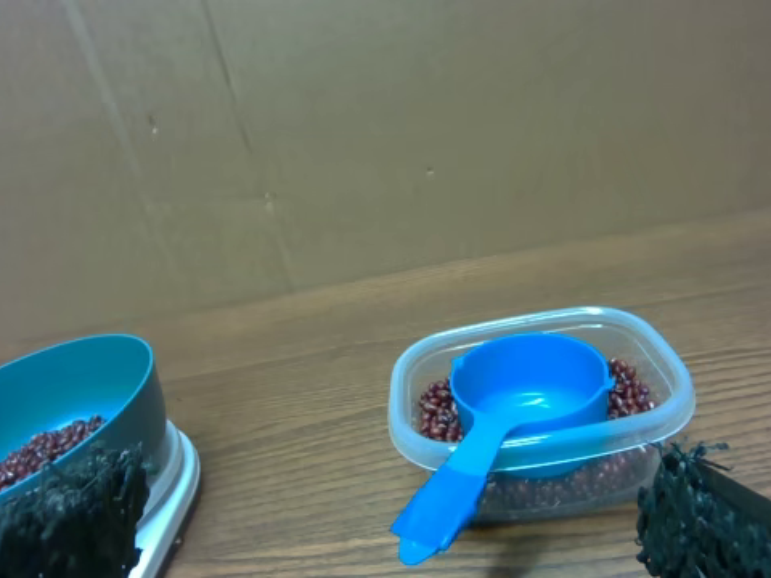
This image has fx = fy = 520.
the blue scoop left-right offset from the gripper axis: right by 8.0 centimeters
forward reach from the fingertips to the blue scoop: 20.7 centimeters
